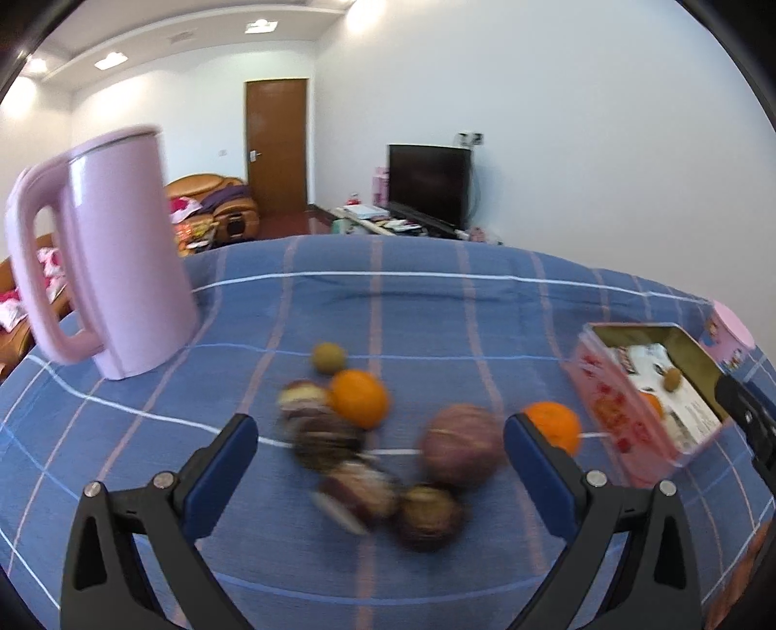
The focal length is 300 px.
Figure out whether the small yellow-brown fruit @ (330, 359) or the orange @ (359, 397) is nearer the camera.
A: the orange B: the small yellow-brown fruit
A: the orange
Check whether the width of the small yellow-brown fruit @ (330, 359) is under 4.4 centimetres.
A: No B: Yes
B: Yes
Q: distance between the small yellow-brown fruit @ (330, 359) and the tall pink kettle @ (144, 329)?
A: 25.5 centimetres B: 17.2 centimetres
B: 17.2 centimetres
